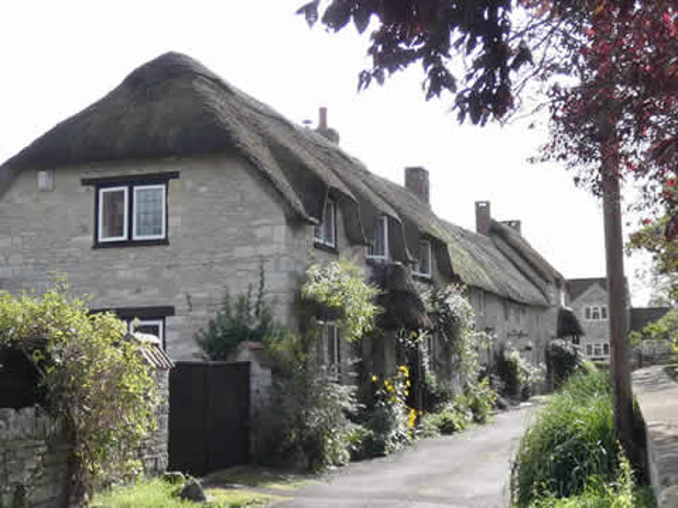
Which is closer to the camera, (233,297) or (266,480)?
(266,480)

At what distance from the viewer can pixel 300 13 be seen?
4.73m

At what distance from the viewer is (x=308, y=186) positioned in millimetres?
16366

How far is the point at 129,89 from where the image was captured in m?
17.8

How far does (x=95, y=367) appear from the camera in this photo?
861 cm

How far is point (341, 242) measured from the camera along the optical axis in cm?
1829

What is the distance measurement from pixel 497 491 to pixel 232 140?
8.07 meters

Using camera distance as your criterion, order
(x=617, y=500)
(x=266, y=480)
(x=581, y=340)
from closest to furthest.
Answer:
(x=617, y=500) → (x=266, y=480) → (x=581, y=340)

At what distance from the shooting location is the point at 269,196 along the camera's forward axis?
15.4m

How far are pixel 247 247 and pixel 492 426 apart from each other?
342 inches

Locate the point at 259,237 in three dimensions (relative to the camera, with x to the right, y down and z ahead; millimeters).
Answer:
(-1488, -303, 15395)

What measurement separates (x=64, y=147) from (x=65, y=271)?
2.50 meters

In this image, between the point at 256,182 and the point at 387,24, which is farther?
the point at 256,182

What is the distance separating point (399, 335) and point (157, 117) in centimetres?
769

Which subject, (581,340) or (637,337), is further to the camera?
(581,340)

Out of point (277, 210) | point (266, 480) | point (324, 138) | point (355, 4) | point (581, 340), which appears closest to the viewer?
point (355, 4)

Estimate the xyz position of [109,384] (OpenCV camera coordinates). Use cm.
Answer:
(-242, 138, 869)

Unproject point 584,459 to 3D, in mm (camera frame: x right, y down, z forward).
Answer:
(2311, 1939, 7858)

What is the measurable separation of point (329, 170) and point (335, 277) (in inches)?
164

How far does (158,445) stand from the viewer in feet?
34.9

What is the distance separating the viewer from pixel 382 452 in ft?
49.1

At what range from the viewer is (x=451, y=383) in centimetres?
2277

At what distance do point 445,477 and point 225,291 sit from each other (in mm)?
5679
